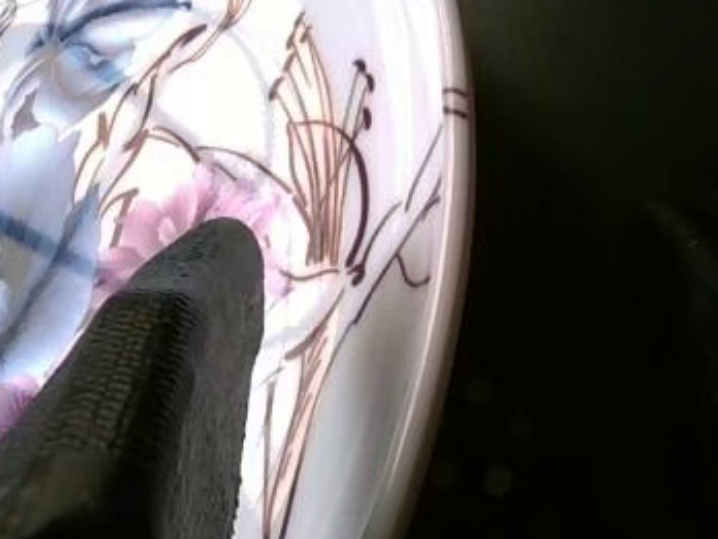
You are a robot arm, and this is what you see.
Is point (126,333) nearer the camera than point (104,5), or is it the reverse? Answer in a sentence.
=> Point (126,333) is nearer.
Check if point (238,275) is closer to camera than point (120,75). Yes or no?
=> yes
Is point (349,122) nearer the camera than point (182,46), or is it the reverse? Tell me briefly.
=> Should be point (349,122).
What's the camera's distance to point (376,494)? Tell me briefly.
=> Close to 73 mm.
